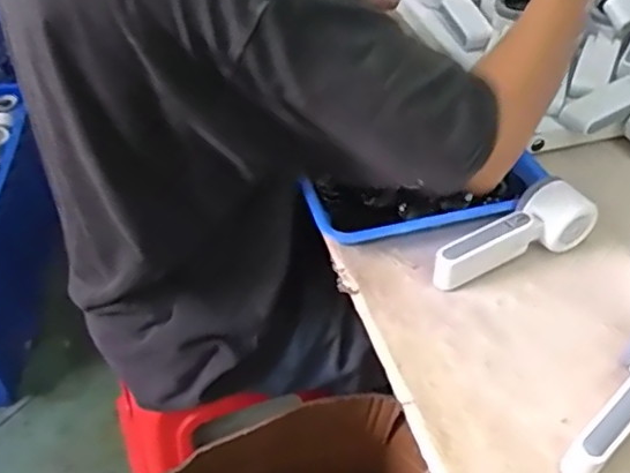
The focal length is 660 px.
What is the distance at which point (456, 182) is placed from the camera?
53.3 cm

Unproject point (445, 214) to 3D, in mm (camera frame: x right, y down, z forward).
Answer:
(131, -22, 668)

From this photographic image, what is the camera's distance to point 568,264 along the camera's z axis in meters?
0.64

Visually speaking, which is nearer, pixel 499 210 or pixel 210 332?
pixel 499 210

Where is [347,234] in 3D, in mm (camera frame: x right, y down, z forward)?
(32, -1, 645)

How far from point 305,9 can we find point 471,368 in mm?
319

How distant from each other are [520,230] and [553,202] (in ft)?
0.15

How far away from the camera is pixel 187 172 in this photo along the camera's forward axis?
0.58 meters

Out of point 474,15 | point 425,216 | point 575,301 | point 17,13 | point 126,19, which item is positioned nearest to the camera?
point 126,19

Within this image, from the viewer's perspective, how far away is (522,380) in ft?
1.81

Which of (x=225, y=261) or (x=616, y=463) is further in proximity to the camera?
(x=225, y=261)

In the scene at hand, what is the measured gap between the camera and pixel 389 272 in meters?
0.64

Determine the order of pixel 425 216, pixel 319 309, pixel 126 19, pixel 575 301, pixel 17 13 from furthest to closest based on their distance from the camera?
1. pixel 319 309
2. pixel 425 216
3. pixel 575 301
4. pixel 17 13
5. pixel 126 19

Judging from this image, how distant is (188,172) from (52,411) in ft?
3.27

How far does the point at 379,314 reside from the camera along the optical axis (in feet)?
1.96

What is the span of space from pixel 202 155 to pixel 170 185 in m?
0.05

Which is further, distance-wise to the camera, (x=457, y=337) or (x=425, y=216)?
(x=425, y=216)

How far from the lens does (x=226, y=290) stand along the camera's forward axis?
2.355 feet

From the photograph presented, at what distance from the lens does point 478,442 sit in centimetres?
50.6

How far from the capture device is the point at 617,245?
0.66 meters

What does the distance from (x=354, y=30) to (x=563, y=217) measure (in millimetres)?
288

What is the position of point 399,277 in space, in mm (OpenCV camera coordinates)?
(81, 40, 635)

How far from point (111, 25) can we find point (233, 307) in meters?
0.34
